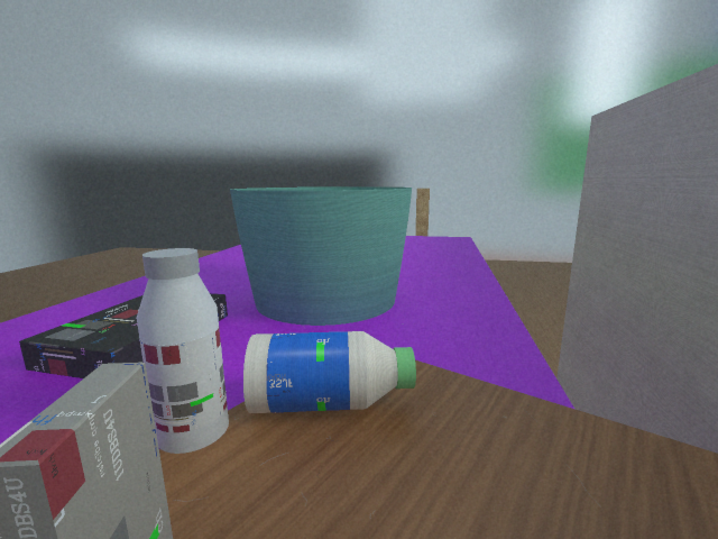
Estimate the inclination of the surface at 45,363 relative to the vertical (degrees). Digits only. 0
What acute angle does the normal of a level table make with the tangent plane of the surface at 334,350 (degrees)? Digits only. 57
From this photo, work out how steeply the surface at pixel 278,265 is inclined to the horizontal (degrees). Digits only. 82
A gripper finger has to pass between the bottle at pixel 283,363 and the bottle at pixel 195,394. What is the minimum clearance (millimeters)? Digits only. 14
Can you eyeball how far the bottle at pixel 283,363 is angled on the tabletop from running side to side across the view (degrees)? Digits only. 3
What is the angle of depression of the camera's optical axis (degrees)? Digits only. 14
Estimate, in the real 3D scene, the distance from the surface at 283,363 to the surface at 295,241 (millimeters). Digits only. 181
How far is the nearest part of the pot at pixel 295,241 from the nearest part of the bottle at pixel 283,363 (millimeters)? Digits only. 128
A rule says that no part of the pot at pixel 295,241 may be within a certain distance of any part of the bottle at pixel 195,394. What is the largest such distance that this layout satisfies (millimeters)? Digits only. 161
